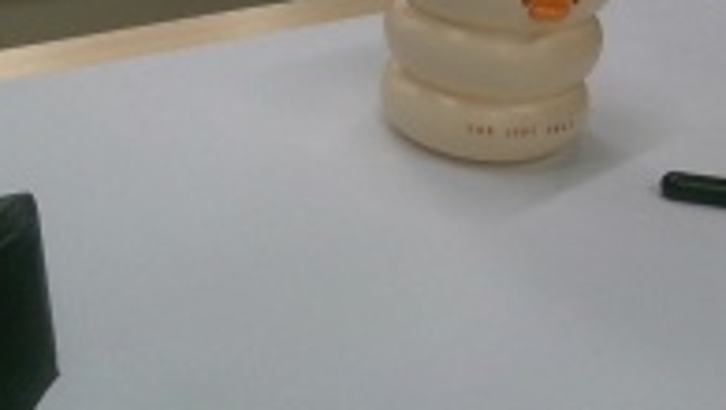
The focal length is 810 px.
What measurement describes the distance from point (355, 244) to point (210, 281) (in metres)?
0.059

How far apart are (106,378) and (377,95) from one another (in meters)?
0.237

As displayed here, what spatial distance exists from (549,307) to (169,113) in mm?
214

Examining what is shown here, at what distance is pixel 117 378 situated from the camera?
24.8cm

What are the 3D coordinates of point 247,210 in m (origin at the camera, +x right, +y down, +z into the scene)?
(-0.048, 0.002, 0.332)

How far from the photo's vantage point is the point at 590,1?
340mm

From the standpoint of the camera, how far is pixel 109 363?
0.830 feet

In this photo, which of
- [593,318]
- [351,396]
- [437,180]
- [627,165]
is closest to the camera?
[351,396]

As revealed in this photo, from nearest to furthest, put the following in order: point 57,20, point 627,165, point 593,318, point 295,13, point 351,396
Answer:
point 351,396
point 593,318
point 627,165
point 295,13
point 57,20

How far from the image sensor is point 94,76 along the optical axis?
434 mm

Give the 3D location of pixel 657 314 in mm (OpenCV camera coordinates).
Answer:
(105, 39, 291)

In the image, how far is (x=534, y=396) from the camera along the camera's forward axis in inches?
9.95

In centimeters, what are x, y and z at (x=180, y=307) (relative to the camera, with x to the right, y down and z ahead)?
(-6.3, 3.5, 27.8)

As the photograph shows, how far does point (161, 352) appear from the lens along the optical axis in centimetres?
25.9

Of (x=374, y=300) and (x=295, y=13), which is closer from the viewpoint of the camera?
(x=374, y=300)

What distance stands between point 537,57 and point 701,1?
34.9 centimetres

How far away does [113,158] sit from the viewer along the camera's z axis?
1.183 ft

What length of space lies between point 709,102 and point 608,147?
3.80 inches

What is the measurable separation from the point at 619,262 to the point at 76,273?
0.204 meters

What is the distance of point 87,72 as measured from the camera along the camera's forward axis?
440mm

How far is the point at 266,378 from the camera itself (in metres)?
0.252

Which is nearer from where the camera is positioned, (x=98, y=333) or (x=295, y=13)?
(x=98, y=333)

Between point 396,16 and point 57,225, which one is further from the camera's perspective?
point 396,16
